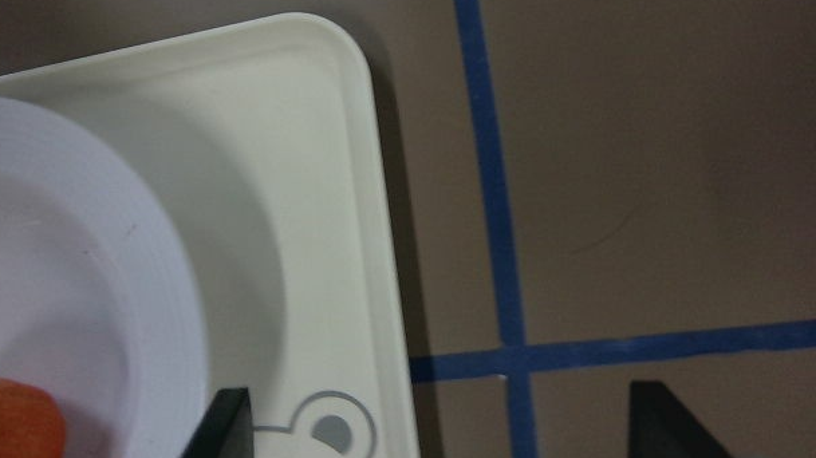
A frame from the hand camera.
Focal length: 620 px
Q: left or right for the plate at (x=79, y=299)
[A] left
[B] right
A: [A]
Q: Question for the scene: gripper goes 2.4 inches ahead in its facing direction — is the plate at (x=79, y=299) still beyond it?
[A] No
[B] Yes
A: [B]
